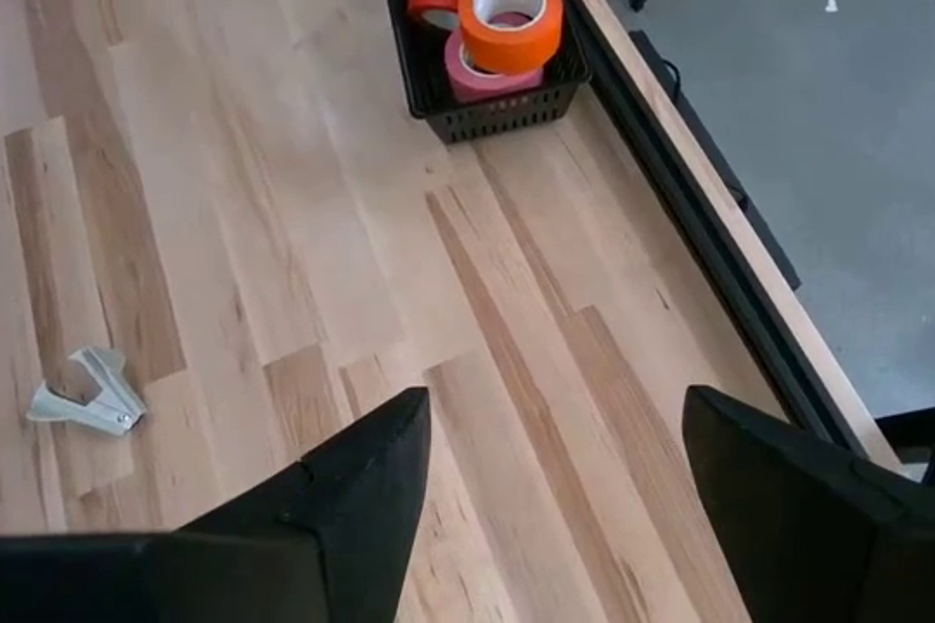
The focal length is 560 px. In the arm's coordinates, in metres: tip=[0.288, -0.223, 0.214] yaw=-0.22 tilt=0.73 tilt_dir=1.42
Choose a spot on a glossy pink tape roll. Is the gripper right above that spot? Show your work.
Glossy pink tape roll: pixel (477, 85)
Spot straight below the gripper: (552, 486)
Offset right in the picture: about -0.041 m
Offset up in the picture: about 0.231 m
Picture right, in the arm's axes = (cos(yaw), sin(yaw)) = (cos(-0.22), sin(-0.22)) = (0.976, -0.218)
Picture up, in the arm's axes = (-sin(yaw), cos(yaw)) = (0.218, 0.976)
Move = offset right * picture right + offset up * picture up = -0.041 * (0.976, -0.218) + 0.231 * (0.218, 0.976) = (0.010, 0.234) m
New position = tip + move = (0.288, -0.223) + (0.010, 0.234) = (0.298, 0.011) m
Distance to move = sqrt(0.010^2 + 0.234^2) = 0.234 m
Lined up (within 0.02 m)? 0.234 >= 0.02, so no
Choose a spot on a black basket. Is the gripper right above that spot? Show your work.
Black basket: pixel (461, 122)
Spot straight below the gripper: (552, 486)
Offset right in the picture: about -0.053 m
Offset up in the picture: about 0.221 m
Picture right, in the arm's axes = (cos(yaw), sin(yaw)) = (cos(-0.22), sin(-0.22)) = (0.976, -0.218)
Picture up, in the arm's axes = (-sin(yaw), cos(yaw)) = (0.218, 0.976)
Move = offset right * picture right + offset up * picture up = -0.053 * (0.976, -0.218) + 0.221 * (0.218, 0.976) = (-0.004, 0.227) m
New position = tip + move = (0.288, -0.223) + (-0.004, 0.227) = (0.284, 0.004) m
Distance to move = sqrt((-0.004)^2 + 0.227^2) = 0.227 m
Lined up (within 0.02 m)? 0.227 >= 0.02, so no
